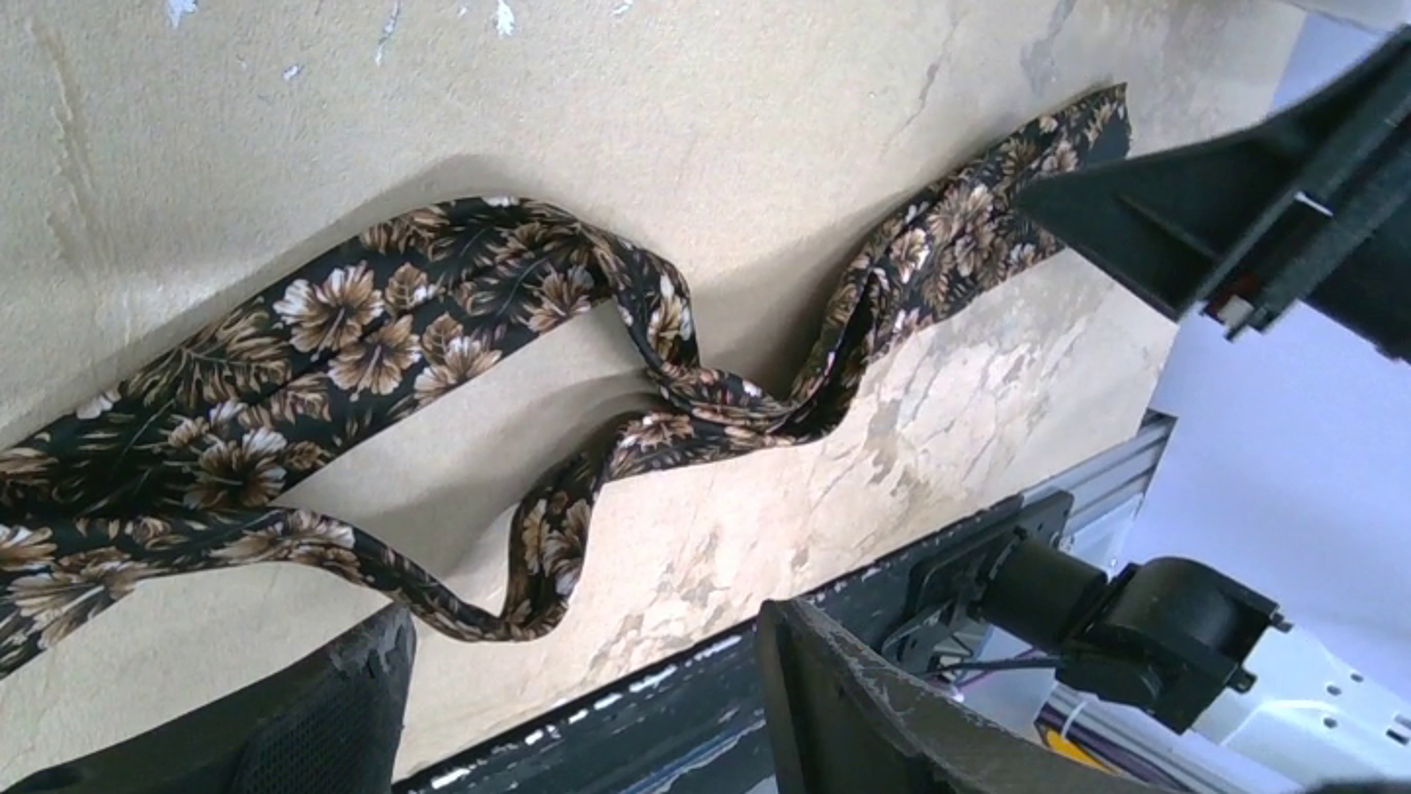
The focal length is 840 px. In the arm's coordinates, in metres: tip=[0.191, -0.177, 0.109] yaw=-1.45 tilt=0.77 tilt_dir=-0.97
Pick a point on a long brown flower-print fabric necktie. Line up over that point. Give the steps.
Long brown flower-print fabric necktie: at (129, 497)
Where the gripper would land: (362, 435)
Offset right in the picture ~ -0.053 m
Offset up in the picture ~ 0.001 m
Picture right, in the arm's axes = (cos(yaw), sin(yaw)) = (cos(-1.45), sin(-1.45)) = (0.121, -0.993)
Picture up, in the arm's axes = (-sin(yaw), cos(yaw)) = (0.993, 0.121)
Move = offset right * picture right + offset up * picture up = -0.053 * (0.121, -0.993) + 0.001 * (0.993, 0.121) = (-0.005, 0.053) m
Goal = tip + move = (0.191, -0.177) + (-0.005, 0.053) = (0.186, -0.124) m
Length of the move = sqrt((-0.005)**2 + 0.053**2) = 0.053 m
Lined up before moving (within 0.02 m)? 0.053 >= 0.02, so no
